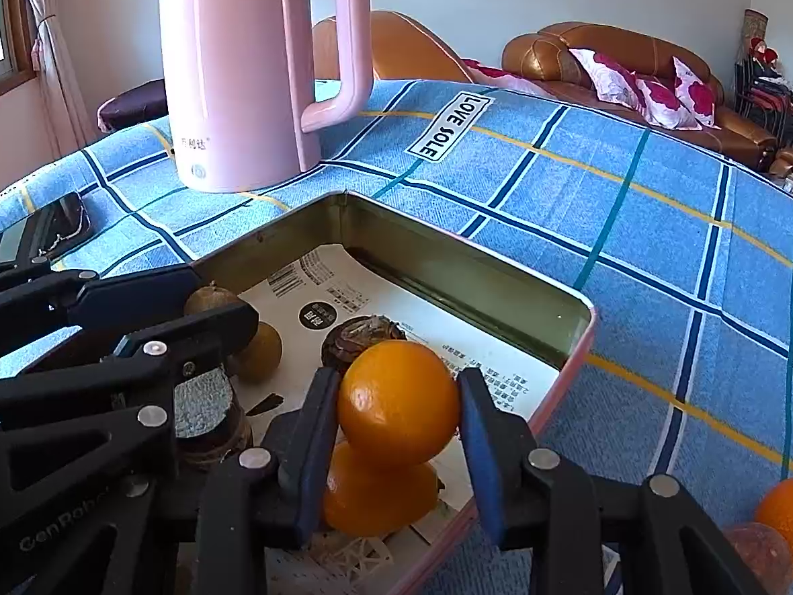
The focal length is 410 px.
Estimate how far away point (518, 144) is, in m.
0.31
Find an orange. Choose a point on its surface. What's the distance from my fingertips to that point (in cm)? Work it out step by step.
Where the fingertips would meet: at (398, 386), depth ≈ 12.9 cm
Orange: at (398, 405), depth ≈ 10.2 cm
Forward = object depth - fingertip depth = 10.2 - 12.9 = -2.7 cm
Right of the fingertips ≈ 0.0 cm
Down from the fingertips ≈ -0.2 cm
Distance = sqrt(forward^2 + right^2 + down^2) = sqrt((-2.7)^2 + 0.0^2 + (-0.2)^2) = 2.7 cm
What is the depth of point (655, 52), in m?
2.10
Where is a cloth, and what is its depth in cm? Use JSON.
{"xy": [679, 387], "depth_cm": 16.3}
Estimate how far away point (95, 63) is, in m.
1.52
